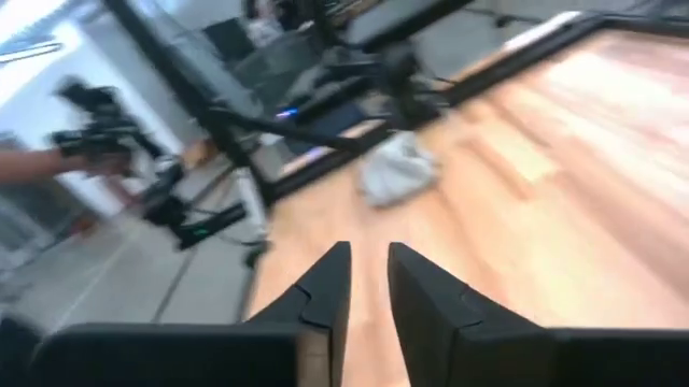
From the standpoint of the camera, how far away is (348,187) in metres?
0.67

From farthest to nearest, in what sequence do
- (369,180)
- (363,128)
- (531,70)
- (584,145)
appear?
(363,128), (531,70), (369,180), (584,145)

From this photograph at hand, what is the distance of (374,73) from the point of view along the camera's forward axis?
66.9 centimetres

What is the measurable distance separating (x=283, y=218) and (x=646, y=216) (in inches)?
22.07

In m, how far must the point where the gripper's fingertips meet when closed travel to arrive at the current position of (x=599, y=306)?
0.27

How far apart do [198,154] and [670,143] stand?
5.62 metres

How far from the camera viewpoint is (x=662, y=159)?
1.152 feet

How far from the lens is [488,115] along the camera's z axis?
0.60 m

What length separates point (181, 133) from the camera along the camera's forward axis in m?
5.34

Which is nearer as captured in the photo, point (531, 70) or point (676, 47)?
point (676, 47)

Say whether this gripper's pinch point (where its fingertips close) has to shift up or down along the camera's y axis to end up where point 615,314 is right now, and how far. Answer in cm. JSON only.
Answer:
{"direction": "down", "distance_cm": 7.4}

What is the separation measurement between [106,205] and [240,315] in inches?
212.42

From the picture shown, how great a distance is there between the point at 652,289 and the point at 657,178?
13.2cm

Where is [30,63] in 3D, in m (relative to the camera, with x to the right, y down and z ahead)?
(-3.996, -1.685, 4.440)

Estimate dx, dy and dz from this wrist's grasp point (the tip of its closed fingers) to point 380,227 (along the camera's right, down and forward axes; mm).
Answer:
(47, 30, 406)

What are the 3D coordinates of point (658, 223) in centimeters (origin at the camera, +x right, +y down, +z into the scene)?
(27.9, 2.5, 30.4)

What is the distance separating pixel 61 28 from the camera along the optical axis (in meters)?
4.49

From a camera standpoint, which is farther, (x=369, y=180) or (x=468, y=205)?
(x=369, y=180)

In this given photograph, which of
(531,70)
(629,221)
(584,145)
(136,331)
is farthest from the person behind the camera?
(531,70)

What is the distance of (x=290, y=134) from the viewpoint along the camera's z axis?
70.7 cm

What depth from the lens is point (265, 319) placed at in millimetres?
61

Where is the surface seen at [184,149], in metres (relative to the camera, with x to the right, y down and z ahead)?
(-2.453, -0.702, 5.433)

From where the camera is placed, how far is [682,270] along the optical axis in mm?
267

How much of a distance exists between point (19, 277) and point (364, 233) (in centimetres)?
568.1

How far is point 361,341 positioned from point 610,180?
0.32 meters

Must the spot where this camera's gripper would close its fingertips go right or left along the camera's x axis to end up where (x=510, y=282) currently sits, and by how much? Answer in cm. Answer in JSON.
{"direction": "right", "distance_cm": 15.3}
